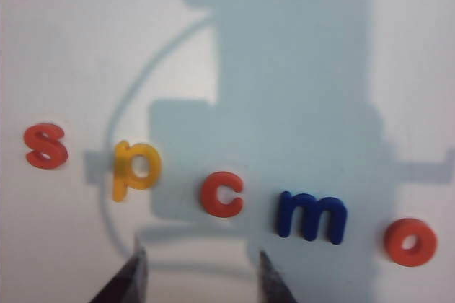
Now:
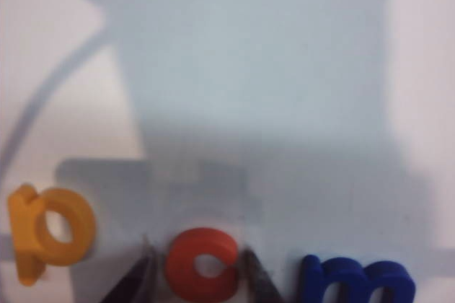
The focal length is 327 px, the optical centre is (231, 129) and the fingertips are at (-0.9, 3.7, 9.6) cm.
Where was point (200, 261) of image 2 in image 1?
[220, 190]
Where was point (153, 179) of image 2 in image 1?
[199, 134]
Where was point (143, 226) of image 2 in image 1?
[189, 168]
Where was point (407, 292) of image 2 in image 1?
[342, 214]
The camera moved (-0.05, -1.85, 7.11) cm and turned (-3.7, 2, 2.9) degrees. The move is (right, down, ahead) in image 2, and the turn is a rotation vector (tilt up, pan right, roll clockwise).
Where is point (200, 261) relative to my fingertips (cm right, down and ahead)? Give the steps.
Same point in image 1: (220, 190)
Lens distortion: small
Corrected for the turn = (220, 190) rotated by (3.7, -2, -2.9) degrees = (211, 169)
Disparity in y = 169 - 261 = -92 px
Pixels from centre = 169 - 129 = 40 px
Depth = (focal length · move down - pixels from centre · move ahead) / disparity = (327 · (-1.85) - 40 · 7.11) / (-92) = (-604.95 - 284.4) / (-92) = -889.35 / (-92) = 9.7 cm
Right of the camera = (x - centre x) · depth / focal length = (200 - 231) · 9.7 / 327 = -0.9 cm
Down from the camera = (y - centre y) · depth / focal length = (261 - 129) · 9.7 / 327 = 3.9 cm
Offset = (right, down, depth) - fingertips = (-0.9, 3.9, 9.7) - (-0.9, 3.7, 9.6) = (0.0, 0.2, 0.1) cm
Between the fingers? yes
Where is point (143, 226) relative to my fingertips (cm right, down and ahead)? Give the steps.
Same point in image 1: (189, 168)
Lens distortion: small
Corrected for the turn = (189, 168) rotated by (3.7, -2, -2.9) degrees = (179, 149)
Disparity in y = 149 - 226 = -77 px
Pixels from centre = 149 - 129 = 20 px
Depth = (focal length · move down - pixels from centre · move ahead) / disparity = (327 · (-1.85) - 20 · 7.11) / (-77) = (-604.95 - 142.2) / (-77) = -747.15 / (-77) = 9.7 cm
Right of the camera = (x - centre x) · depth / focal length = (143 - 231) · 9.7 / 327 = -2.6 cm
Down from the camera = (y - centre y) · depth / focal length = (226 - 129) · 9.7 / 327 = 2.9 cm
Offset = (right, down, depth) - fingertips = (-2.6, 2.9, 9.7) - (-0.9, 3.7, 9.6) = (-1.7, -0.8, 0.1) cm
Between the fingers? maybe
